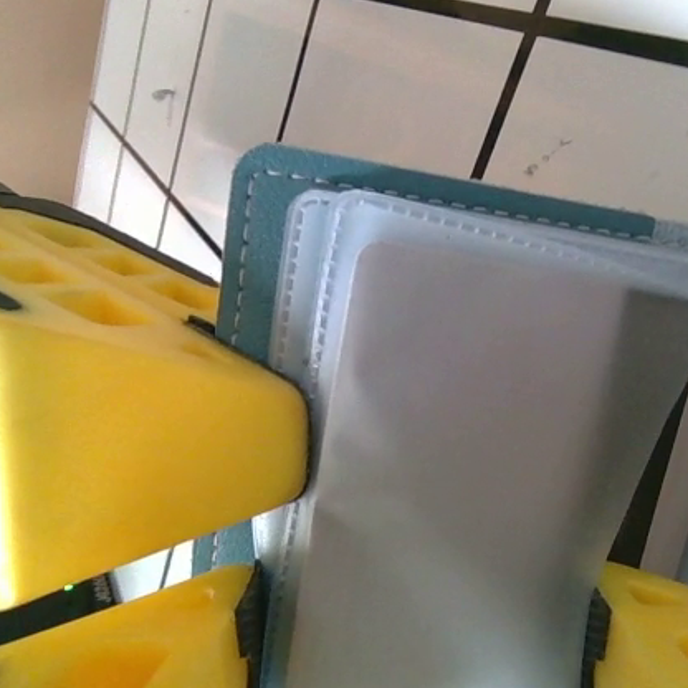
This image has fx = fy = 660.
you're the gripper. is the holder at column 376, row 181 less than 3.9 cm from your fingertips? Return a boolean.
false

